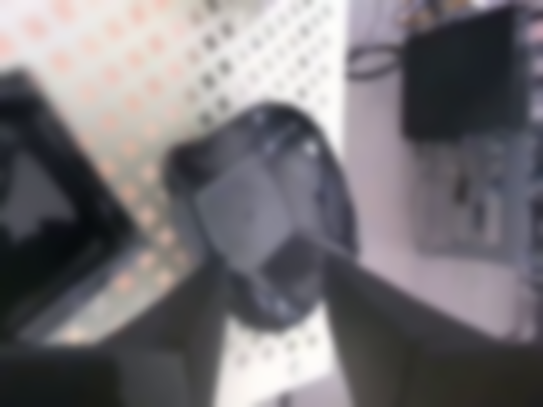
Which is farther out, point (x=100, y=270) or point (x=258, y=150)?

Point (x=258, y=150).

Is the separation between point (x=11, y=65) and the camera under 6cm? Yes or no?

No.

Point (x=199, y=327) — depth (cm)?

6.3cm.

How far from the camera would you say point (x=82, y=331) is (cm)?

11.6cm.

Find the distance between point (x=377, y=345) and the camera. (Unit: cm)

7.4cm.

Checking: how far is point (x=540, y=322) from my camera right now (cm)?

361.1cm.

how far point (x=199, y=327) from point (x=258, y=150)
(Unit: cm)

8.1cm.

